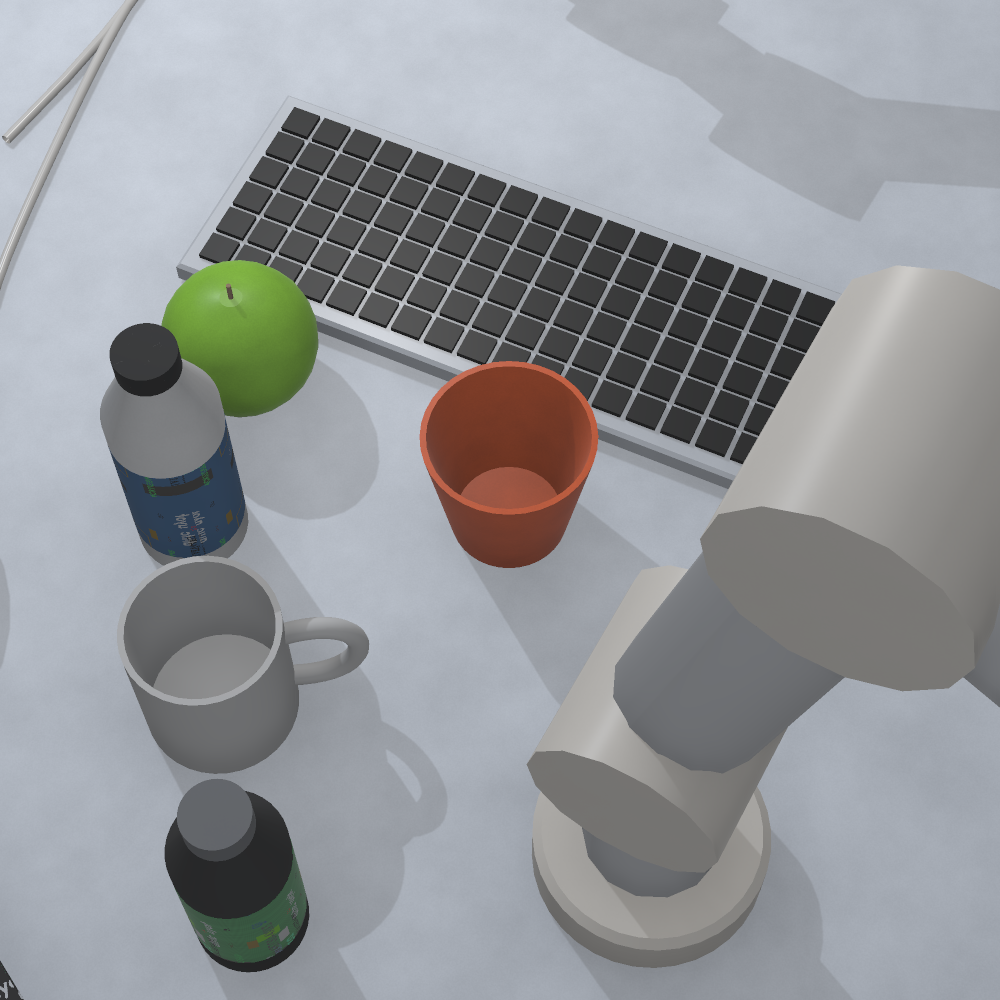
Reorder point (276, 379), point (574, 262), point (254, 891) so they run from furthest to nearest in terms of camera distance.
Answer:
point (574, 262) → point (276, 379) → point (254, 891)

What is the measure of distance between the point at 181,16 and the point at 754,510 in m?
0.750

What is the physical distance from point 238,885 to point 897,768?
12.72 inches

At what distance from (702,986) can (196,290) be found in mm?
414

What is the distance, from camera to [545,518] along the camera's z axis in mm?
937

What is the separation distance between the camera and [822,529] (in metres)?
0.518

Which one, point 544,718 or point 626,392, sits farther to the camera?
point 626,392

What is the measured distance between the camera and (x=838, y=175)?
43.84 inches

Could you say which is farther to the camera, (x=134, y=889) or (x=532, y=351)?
(x=532, y=351)

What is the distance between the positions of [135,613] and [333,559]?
0.413 feet

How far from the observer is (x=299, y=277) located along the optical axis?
1064 mm

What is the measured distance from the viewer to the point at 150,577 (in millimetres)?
902

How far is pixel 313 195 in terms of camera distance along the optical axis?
3.579 ft

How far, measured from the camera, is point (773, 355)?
1039mm

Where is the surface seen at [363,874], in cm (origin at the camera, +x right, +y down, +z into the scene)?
(-6.3, 17.2, 91.9)

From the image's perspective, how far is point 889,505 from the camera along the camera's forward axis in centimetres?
51.4

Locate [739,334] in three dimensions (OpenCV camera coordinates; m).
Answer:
(0.125, -0.086, 1.042)
